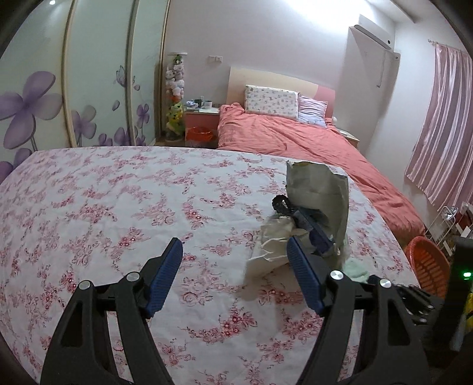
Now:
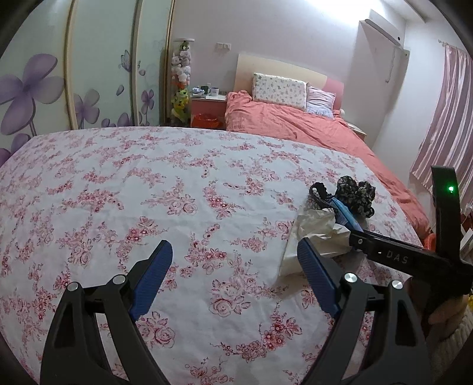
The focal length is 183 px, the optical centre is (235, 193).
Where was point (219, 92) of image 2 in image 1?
[212, 105]
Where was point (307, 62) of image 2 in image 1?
[297, 72]
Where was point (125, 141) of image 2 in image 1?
[119, 161]
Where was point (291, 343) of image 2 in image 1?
[247, 333]
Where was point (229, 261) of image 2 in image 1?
[198, 263]
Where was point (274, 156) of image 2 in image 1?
[250, 172]
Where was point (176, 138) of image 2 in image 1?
[163, 157]
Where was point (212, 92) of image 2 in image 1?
[205, 105]
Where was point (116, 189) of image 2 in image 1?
[111, 204]
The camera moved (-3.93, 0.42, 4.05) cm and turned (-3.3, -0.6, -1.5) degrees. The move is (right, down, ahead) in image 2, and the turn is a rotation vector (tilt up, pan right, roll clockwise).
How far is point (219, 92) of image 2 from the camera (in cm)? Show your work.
In image 1: (212, 105)
Lens distortion: too large to triangulate
Depth ≈ 204.0 cm
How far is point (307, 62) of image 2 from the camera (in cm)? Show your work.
In image 1: (297, 72)
Lens distortion: too large to triangulate
Depth ≈ 178.8 cm
